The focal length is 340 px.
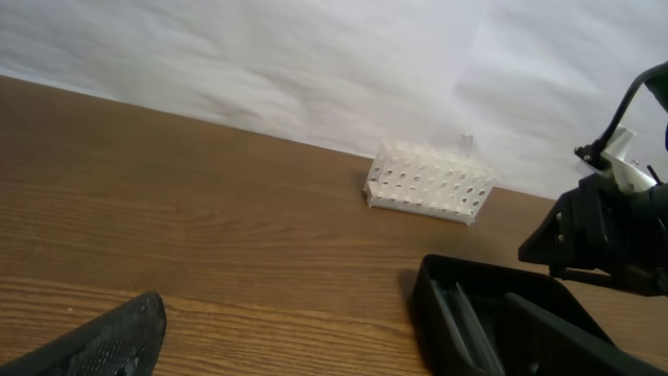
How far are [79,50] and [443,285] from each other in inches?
25.20

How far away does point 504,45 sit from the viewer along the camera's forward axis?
576mm

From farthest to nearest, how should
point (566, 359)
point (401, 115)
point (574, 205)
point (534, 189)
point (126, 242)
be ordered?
point (534, 189), point (401, 115), point (126, 242), point (574, 205), point (566, 359)

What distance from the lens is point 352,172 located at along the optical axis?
596 mm

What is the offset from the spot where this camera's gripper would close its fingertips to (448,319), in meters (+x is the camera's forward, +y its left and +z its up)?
(0.202, -0.108, -0.080)

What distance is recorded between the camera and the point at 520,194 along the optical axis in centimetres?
72.8

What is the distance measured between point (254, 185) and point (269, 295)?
194 mm

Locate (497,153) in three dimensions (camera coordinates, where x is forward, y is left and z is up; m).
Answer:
(0.685, -0.348, 0.073)

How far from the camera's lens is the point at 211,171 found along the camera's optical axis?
0.476m

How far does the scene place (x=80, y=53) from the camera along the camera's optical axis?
1.761 ft

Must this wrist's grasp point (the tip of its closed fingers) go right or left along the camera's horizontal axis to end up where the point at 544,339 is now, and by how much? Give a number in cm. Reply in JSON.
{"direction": "right", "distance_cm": 4.6}

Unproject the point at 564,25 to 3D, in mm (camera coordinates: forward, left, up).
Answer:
(565, -401, 275)

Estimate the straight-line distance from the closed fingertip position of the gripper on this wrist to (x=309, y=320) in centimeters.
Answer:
22.9

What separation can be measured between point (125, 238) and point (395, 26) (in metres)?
0.491

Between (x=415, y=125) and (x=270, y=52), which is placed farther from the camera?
(x=415, y=125)

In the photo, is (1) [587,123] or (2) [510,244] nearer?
(2) [510,244]

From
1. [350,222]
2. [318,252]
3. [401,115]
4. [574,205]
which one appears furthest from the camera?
[401,115]

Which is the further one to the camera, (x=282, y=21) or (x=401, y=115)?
(x=401, y=115)

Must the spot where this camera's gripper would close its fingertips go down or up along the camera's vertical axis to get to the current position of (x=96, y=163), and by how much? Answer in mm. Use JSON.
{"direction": "up", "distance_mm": 68}

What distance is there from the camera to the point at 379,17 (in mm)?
539

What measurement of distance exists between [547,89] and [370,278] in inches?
20.47

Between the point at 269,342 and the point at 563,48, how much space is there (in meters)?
0.666

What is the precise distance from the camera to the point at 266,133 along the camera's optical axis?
63.3 centimetres

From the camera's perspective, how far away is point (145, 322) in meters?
0.089

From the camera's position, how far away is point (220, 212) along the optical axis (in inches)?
15.99

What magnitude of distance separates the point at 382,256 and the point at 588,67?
537 millimetres

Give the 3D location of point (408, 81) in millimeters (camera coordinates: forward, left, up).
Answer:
(597, -145, 189)
